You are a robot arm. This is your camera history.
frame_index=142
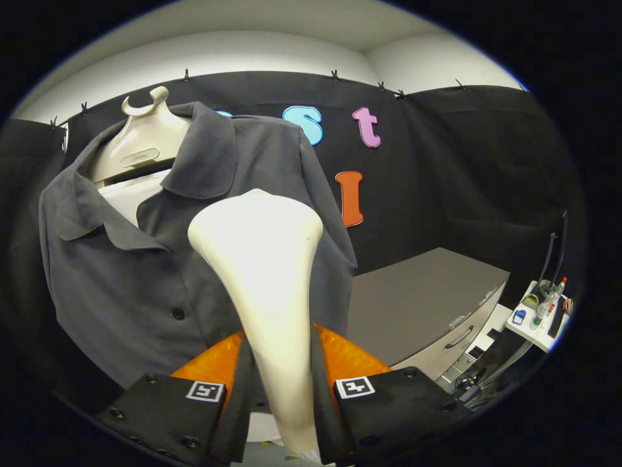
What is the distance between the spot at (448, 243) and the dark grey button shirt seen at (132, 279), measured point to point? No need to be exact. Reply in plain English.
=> They're about 1.55 m apart.
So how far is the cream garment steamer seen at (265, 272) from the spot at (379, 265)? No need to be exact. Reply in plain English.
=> Just about 1.25 m.
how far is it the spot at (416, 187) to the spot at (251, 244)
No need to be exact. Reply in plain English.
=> Around 1.48 m, point to point.
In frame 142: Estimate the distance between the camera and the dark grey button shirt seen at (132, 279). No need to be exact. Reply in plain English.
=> 0.17 m or so.
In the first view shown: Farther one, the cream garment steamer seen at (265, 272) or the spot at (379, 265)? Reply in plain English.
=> That would be the spot at (379, 265).
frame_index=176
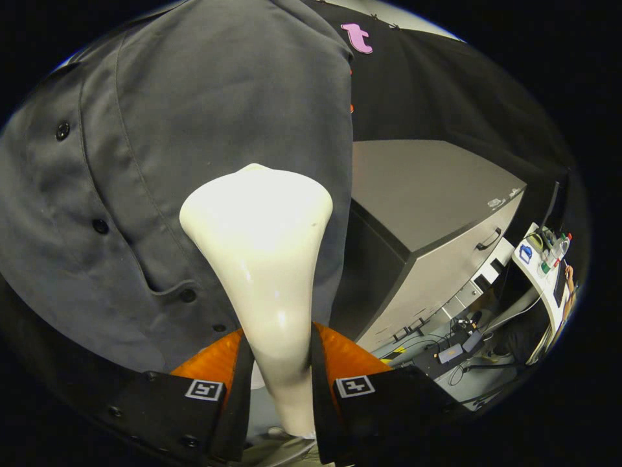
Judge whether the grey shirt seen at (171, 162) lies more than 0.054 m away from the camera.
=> Yes
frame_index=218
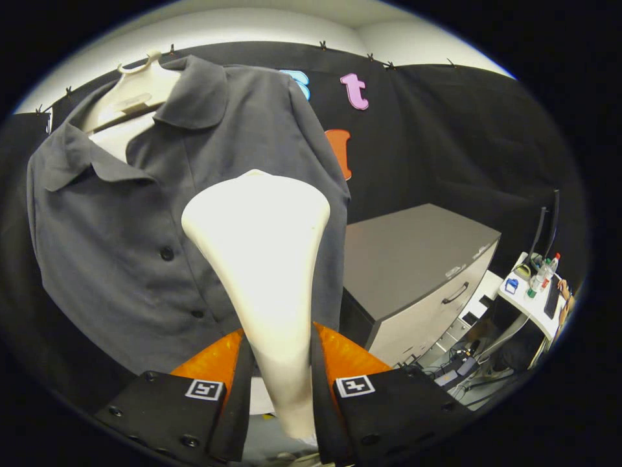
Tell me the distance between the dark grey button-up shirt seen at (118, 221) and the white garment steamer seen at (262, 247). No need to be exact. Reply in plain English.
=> Straight line: 0.18 m.
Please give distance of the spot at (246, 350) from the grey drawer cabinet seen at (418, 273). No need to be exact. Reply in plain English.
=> Straight line: 0.37 m.
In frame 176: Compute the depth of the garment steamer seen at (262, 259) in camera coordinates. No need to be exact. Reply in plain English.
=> About 0.12 m.
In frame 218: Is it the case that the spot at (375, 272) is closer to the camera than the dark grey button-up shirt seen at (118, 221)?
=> No
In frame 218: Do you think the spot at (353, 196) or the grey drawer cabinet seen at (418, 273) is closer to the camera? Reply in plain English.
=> It's the grey drawer cabinet seen at (418, 273).
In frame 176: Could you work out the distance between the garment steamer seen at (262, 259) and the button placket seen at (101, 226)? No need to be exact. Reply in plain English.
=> I'd say 0.14 m.
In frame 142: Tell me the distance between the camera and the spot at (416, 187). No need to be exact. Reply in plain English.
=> It's roughly 1.32 m from the lens.
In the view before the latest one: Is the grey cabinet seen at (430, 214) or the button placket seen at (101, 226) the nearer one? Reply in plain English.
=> The button placket sits closer.
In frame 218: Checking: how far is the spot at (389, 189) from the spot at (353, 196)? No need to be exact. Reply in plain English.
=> 0.31 m or so.
